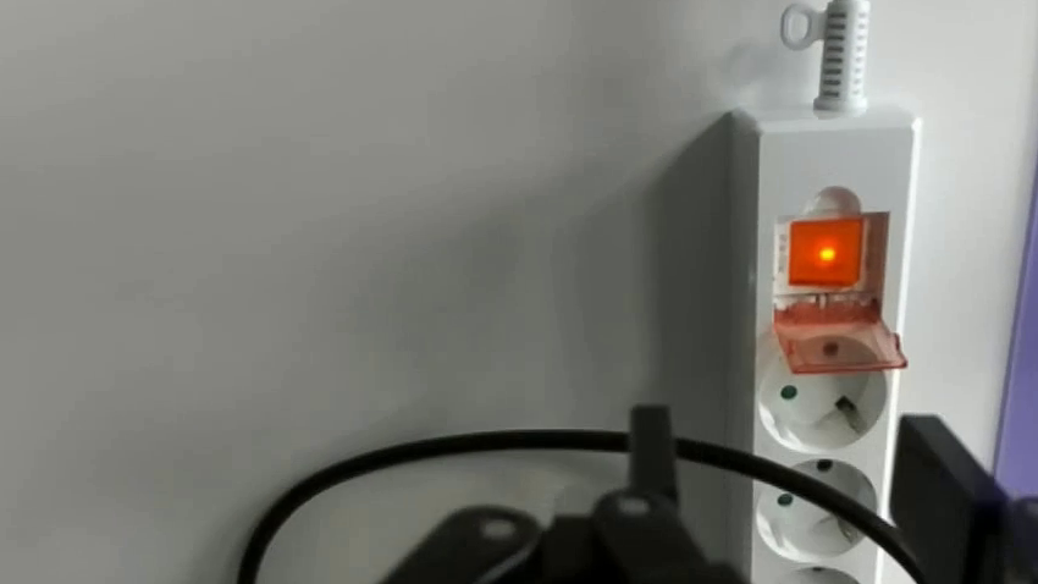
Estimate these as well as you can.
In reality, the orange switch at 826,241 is 2.1 centimeters wide.
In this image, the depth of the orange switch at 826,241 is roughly 26.2 centimeters.
